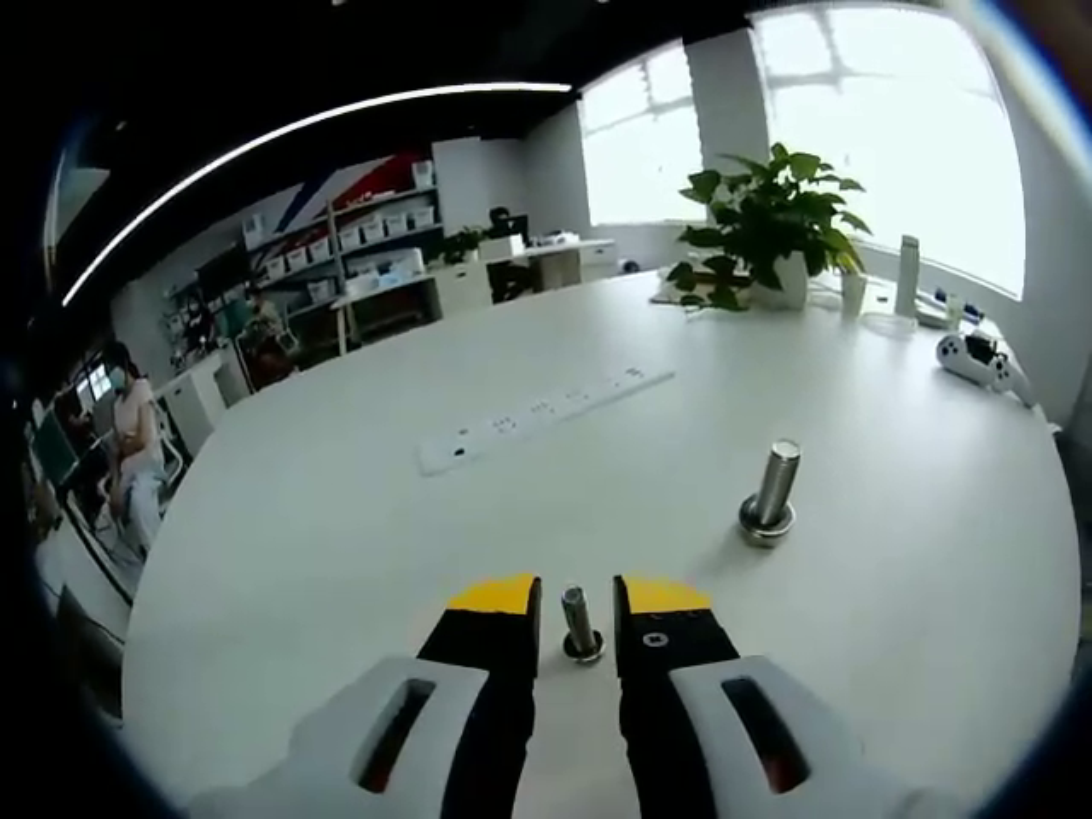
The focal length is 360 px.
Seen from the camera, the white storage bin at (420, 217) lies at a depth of 165 in.
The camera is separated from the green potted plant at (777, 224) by 19 in.
